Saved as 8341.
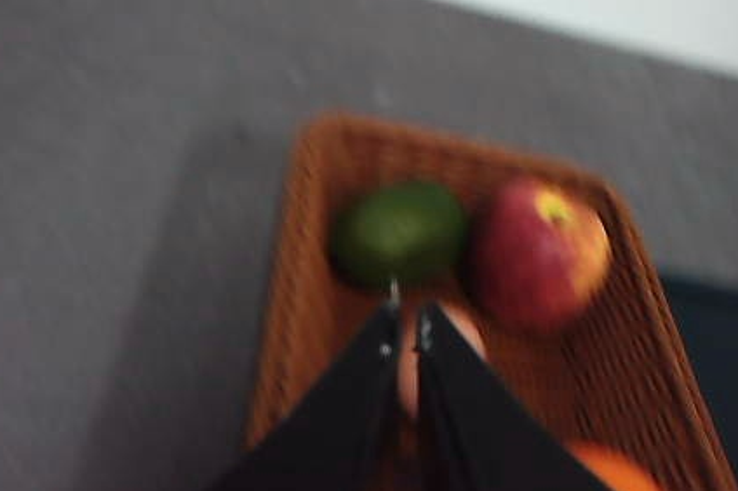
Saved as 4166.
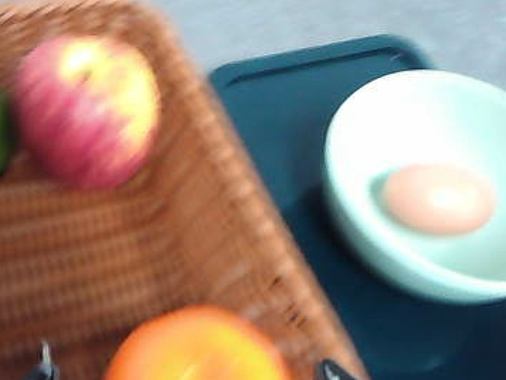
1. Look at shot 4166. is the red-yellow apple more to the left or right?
Left
